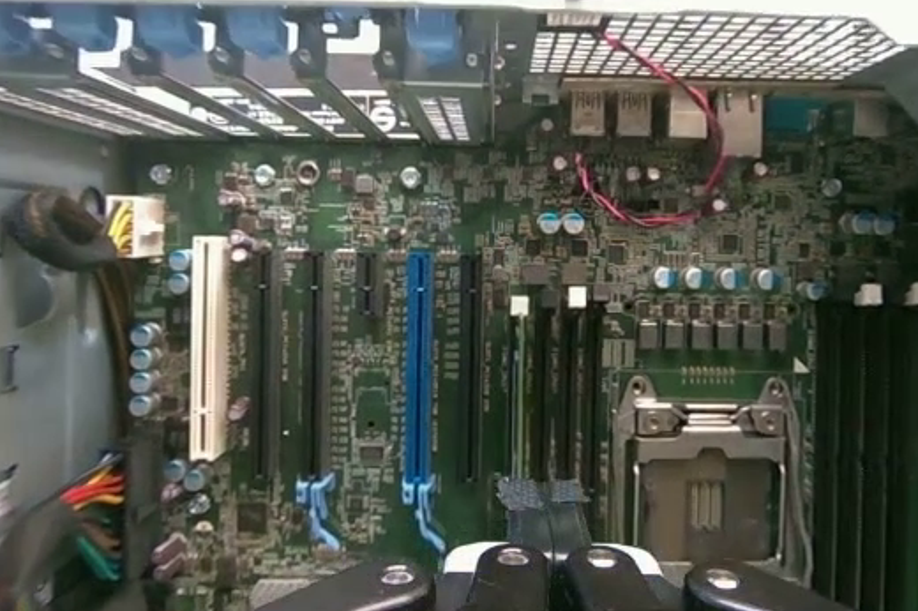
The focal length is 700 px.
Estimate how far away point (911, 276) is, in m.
0.284
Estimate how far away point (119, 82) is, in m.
0.184
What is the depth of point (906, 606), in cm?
28.1
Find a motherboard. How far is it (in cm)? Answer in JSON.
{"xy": [396, 331], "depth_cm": 28.1}
